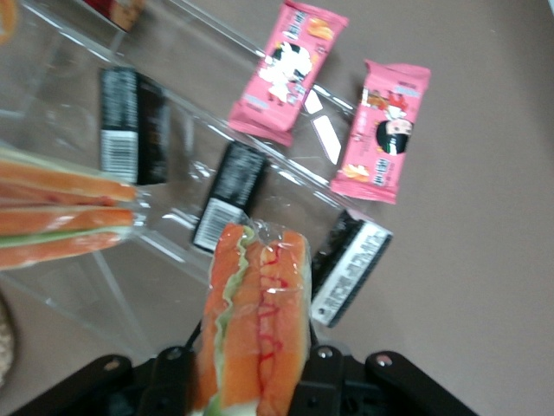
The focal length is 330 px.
Of the spot at 359,157 and the spot at 62,207, the one farther from the camera is the spot at 359,157.
Of the spot at 432,331 and the spot at 287,69, the more distant from the viewpoint is the spot at 432,331.
By my estimate, the spot at 499,85 is 13.2 in from the camera.
Looking through the camera, the spot at 338,274 is about 8.5 in away.
